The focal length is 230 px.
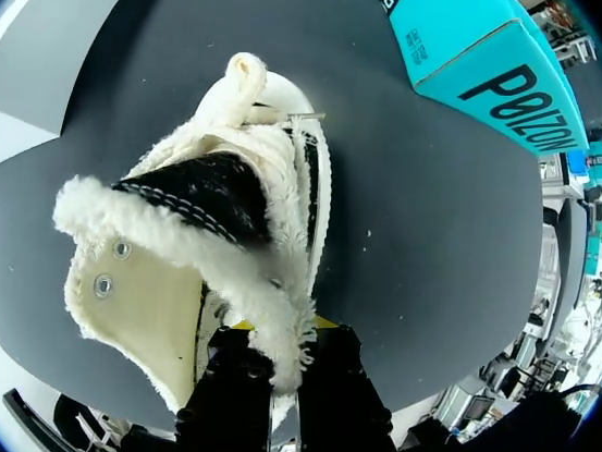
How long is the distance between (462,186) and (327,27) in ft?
0.75

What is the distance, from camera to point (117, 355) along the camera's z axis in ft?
0.48

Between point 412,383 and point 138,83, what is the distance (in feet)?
1.47

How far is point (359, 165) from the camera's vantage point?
0.19m

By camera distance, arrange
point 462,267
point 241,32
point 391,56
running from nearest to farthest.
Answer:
point 241,32
point 391,56
point 462,267

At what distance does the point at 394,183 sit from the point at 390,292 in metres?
0.10

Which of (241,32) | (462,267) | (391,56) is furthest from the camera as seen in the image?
(462,267)

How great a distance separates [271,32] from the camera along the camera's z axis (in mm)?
165

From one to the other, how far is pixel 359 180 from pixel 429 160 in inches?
3.45

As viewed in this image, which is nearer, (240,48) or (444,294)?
(240,48)

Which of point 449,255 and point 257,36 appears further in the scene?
point 449,255

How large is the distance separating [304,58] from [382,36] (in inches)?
4.57

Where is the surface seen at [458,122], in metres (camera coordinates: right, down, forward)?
(0.196, -0.124, 0.211)

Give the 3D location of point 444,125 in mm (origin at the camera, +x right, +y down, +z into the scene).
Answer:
(165, -112, 206)

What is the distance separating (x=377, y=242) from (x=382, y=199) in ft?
0.12

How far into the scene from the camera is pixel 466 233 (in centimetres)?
21.6

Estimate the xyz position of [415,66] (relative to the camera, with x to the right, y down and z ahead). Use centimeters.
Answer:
(12.5, -16.6, 17.8)

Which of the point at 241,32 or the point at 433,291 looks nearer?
the point at 241,32

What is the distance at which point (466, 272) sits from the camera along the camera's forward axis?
0.22 m

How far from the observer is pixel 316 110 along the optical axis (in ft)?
0.58

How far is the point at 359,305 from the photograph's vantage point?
7.51 inches

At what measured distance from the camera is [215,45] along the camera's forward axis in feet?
0.51

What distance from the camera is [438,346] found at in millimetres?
218
